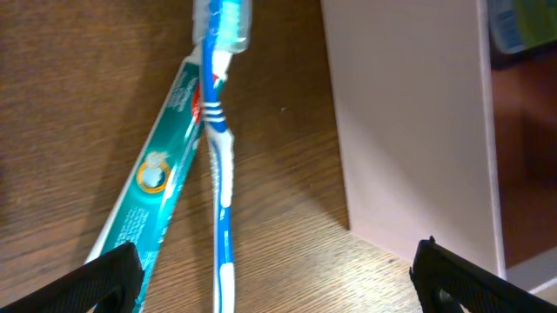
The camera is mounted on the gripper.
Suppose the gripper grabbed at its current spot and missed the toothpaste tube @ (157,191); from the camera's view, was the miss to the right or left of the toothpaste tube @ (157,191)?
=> Right.
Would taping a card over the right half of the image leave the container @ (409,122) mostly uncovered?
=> No.
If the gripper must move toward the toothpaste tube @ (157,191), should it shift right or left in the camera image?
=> Left.
